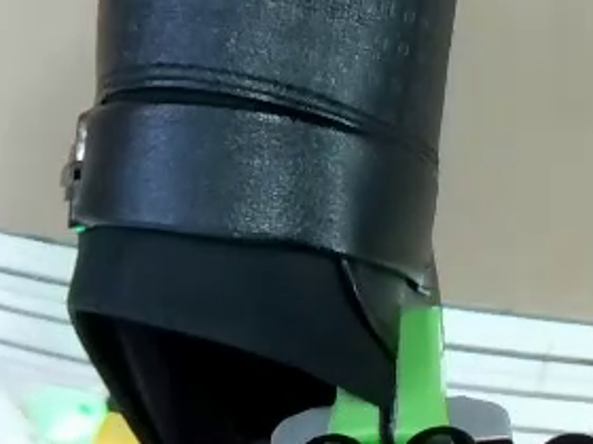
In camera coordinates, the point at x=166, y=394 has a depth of 14.4 centimetres.
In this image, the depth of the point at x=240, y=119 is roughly 12.0 centimetres.
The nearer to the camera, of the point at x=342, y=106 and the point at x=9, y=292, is the point at x=342, y=106.
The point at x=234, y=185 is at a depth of 11.9 centimetres.
